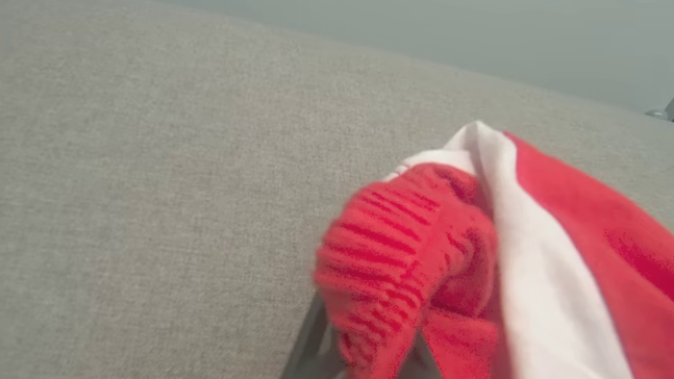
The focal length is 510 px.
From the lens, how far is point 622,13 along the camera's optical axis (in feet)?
2.089

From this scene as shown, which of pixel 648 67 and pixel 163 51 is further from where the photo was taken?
pixel 648 67

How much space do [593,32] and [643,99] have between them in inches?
5.68

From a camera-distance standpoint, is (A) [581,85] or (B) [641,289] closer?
(B) [641,289]

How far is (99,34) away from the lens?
267mm

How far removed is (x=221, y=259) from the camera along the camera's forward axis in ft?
0.565

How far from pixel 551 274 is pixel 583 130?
17.6cm

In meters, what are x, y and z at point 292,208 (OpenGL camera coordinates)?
(-0.017, -0.008, -0.197)

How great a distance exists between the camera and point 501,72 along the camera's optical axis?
0.692 m

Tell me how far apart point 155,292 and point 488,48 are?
0.606m

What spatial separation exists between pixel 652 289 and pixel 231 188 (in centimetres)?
15.8

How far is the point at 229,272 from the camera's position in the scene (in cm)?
16.9

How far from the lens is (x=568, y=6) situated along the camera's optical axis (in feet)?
2.073

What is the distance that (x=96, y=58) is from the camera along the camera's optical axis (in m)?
0.249

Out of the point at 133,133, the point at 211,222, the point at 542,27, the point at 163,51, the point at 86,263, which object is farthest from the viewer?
the point at 542,27

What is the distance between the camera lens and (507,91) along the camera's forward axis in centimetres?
33.5

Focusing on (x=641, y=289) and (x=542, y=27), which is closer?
(x=641, y=289)

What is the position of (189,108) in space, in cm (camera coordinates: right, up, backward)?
(-6.4, 3.4, -23.2)

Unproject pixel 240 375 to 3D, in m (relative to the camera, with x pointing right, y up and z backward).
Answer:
(-0.028, -0.053, -0.143)

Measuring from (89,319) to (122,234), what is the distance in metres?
0.033

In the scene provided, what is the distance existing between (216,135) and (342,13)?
46.3cm

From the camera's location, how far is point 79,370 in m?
0.135

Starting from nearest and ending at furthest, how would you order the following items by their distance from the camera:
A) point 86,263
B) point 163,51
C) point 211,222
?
1. point 86,263
2. point 211,222
3. point 163,51
